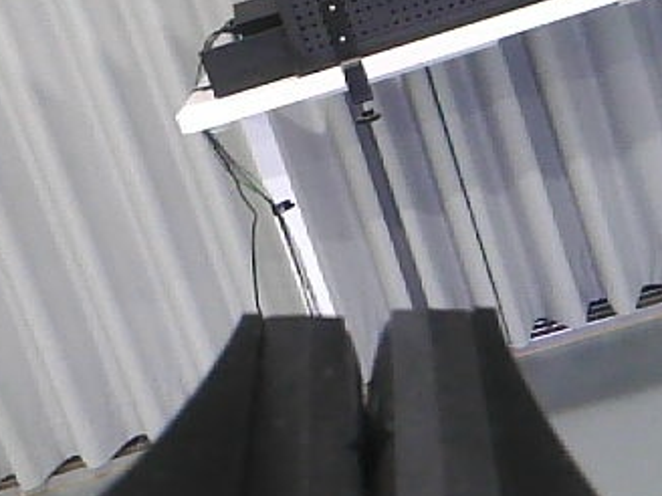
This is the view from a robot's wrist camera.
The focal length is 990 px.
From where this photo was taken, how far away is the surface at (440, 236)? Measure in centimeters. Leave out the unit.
216.3
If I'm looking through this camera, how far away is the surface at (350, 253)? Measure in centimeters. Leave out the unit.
221.2
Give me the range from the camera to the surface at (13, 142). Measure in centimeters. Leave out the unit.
218.2
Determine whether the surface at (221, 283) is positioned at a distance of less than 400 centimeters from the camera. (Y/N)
Y
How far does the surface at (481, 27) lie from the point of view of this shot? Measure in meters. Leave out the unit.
1.316
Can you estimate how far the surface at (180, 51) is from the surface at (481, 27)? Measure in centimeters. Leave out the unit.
91.5
